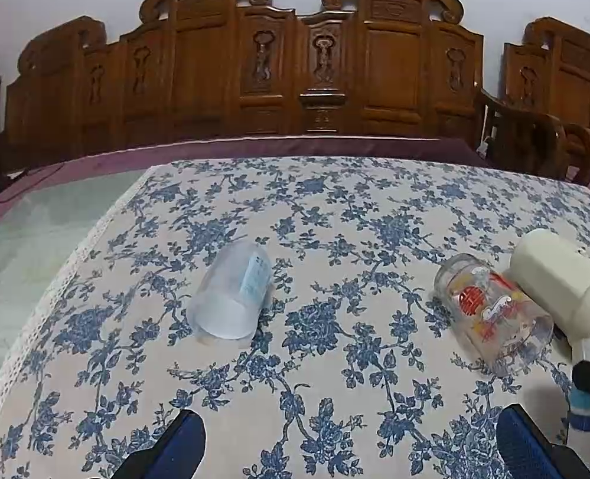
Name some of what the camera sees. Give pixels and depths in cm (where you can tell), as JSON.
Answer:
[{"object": "printed glass", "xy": [492, 315]}, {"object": "blue floral tablecloth", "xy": [341, 238], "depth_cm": 42.7}, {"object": "cream steel-lined mug", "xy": [574, 282], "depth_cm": 24.8}, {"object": "clear plastic cup", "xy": [232, 300]}]

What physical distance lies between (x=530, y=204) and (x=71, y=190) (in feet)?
2.94

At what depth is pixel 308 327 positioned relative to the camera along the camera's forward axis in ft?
1.01

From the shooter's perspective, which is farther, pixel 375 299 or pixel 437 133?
pixel 437 133

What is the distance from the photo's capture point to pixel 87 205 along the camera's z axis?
585 mm

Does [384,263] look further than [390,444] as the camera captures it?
Yes

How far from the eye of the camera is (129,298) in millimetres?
351

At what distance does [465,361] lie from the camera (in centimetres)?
26.2

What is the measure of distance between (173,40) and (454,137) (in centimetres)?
114.2

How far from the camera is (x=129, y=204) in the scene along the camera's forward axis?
1.812 feet

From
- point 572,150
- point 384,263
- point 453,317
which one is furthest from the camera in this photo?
point 572,150

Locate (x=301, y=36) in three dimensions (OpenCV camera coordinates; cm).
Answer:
(-0.5, -75.6, 119.8)

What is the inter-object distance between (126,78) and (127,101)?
103 mm

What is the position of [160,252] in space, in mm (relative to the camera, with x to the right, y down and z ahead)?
(-163, 11, 422)

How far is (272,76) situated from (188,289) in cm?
110.2

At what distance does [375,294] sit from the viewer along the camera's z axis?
343mm

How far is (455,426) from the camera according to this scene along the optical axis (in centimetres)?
21.2

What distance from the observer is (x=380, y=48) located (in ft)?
3.90
